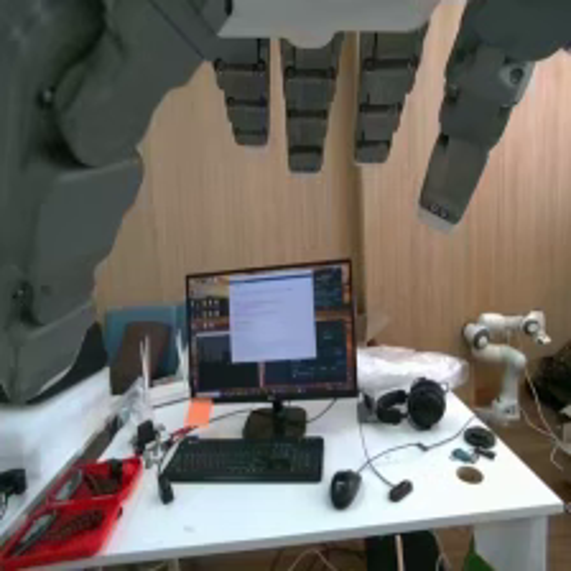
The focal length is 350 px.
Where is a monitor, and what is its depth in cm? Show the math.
Location: (274, 332)
Endpoints: (188, 353), (356, 345)
Span in the image = √((356 − 188)² + (353 − 345)²) = 168 px
Real span ≈ 53.4 cm
Depth = focal length × real span ÷ span in the image = 350 × 53.4 ÷ 168 = 111.2 cm
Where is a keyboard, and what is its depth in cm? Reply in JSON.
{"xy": [245, 460], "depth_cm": 95.6}
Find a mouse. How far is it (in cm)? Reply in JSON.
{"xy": [342, 488], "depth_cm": 80.4}
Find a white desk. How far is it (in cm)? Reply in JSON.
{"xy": [411, 511], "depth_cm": 76.5}
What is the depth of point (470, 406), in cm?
272.2
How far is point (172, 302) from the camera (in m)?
2.69
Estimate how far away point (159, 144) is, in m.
2.59
